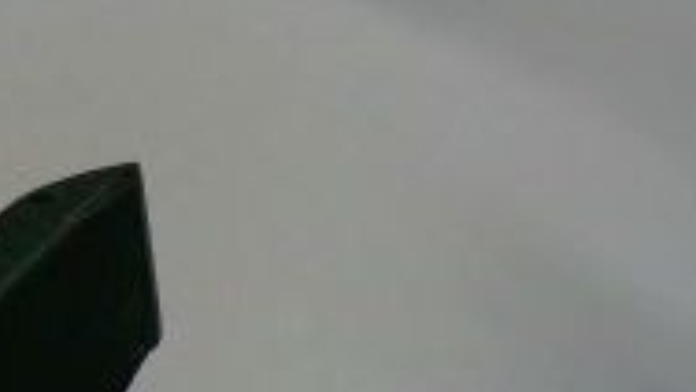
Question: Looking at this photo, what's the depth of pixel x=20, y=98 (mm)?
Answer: 270

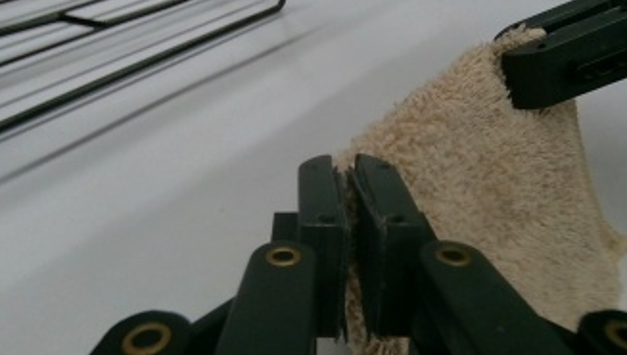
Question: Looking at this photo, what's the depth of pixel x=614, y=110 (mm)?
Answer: 276

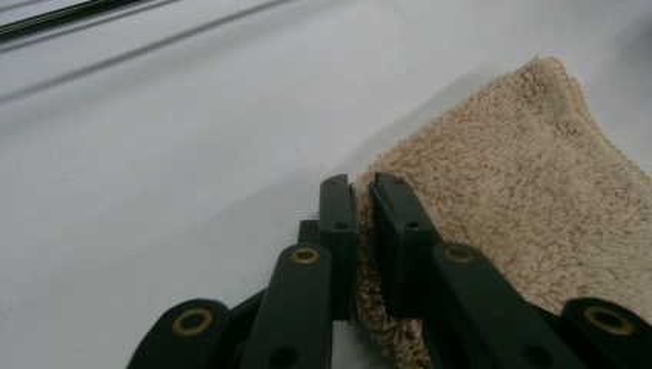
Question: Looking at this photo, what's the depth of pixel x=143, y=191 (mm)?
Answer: 106

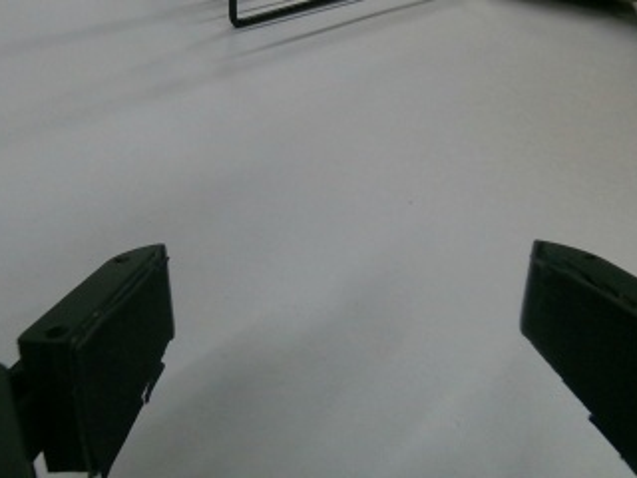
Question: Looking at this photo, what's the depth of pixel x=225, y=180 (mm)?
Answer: 174

